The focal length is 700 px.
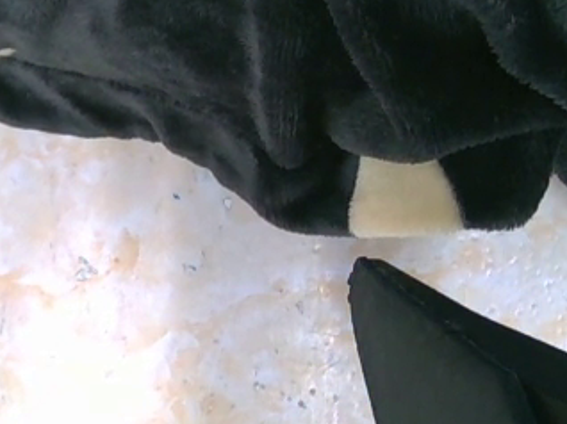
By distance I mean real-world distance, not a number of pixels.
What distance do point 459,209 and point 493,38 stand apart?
0.214ft

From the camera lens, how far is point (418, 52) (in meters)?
0.165

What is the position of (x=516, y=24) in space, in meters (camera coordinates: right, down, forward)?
(0.049, -0.041, 0.157)

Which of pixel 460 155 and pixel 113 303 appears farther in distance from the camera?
pixel 113 303

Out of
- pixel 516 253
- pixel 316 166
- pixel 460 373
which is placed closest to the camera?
pixel 460 373

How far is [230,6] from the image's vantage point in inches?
7.06

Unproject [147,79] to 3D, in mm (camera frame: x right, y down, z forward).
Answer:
(-45, -44, 227)

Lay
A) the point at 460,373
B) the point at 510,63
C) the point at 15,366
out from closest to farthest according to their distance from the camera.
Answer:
1. the point at 460,373
2. the point at 510,63
3. the point at 15,366

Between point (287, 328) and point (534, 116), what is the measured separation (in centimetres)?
16.6

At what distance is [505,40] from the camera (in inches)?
6.35

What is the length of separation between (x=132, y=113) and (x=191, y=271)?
9.3cm

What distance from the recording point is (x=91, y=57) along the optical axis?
0.225 metres

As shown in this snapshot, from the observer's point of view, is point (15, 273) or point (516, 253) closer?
point (516, 253)

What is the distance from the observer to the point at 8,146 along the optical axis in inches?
14.00

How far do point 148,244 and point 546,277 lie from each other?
0.171 metres

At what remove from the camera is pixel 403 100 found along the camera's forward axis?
16.9 cm

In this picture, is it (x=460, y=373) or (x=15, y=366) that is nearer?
(x=460, y=373)

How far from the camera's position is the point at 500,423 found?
92 millimetres

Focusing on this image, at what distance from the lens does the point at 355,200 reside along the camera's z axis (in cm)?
23.0

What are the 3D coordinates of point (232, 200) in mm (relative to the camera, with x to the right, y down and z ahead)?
(-24, -5, 323)

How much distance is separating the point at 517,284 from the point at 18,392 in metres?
0.245

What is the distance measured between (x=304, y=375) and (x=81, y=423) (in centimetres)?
11.8

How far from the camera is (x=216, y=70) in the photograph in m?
0.204
